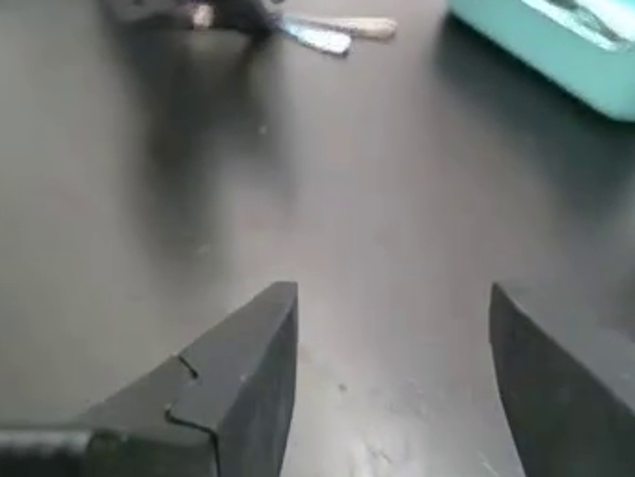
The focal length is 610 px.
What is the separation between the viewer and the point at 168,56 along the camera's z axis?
399 mm

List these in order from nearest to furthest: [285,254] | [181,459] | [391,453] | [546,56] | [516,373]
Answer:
[181,459]
[516,373]
[391,453]
[285,254]
[546,56]

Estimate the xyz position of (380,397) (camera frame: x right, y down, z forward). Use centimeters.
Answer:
(2.7, 6.6, 25.4)

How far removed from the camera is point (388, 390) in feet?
0.840

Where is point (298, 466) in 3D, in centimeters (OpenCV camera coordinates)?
(-0.7, 8.6, 23.5)

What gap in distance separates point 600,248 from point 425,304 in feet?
0.338

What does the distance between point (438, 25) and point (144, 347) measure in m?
0.314

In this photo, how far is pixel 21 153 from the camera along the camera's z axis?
0.336m

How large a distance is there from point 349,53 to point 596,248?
0.208m

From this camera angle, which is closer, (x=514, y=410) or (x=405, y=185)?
(x=514, y=410)

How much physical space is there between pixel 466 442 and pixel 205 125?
22.5 cm

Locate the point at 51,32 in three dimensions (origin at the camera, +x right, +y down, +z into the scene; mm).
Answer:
(-181, -140, 410)

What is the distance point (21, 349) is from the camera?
0.262m

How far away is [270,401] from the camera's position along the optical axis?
0.085m

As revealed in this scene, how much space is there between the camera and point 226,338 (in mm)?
83

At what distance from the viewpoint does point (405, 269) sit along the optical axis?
0.296m

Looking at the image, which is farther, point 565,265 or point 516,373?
point 565,265

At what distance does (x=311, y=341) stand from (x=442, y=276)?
0.073m

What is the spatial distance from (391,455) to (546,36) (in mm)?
270

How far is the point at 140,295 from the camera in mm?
281

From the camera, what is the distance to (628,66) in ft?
1.086

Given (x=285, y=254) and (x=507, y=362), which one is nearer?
(x=507, y=362)

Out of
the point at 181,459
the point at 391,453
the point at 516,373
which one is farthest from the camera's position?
the point at 391,453
